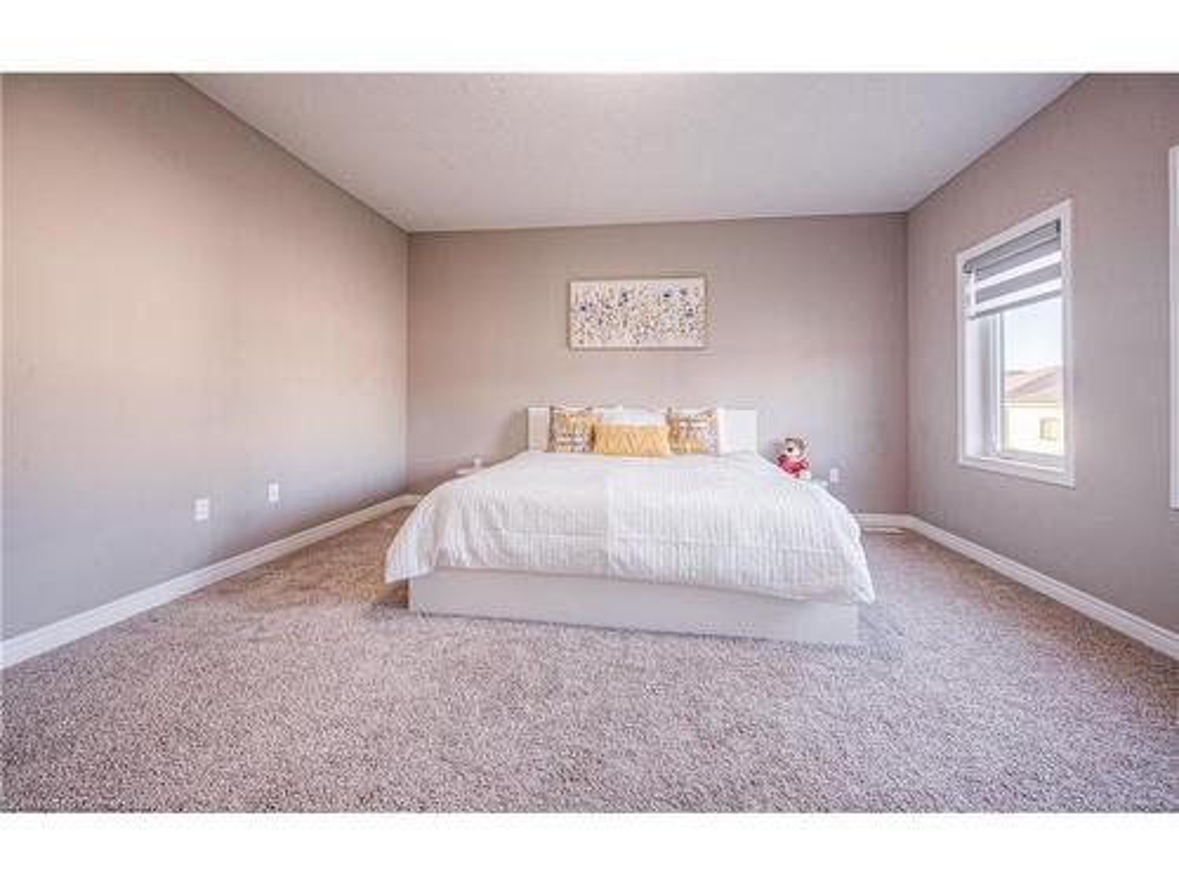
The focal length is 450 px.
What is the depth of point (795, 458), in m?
3.473
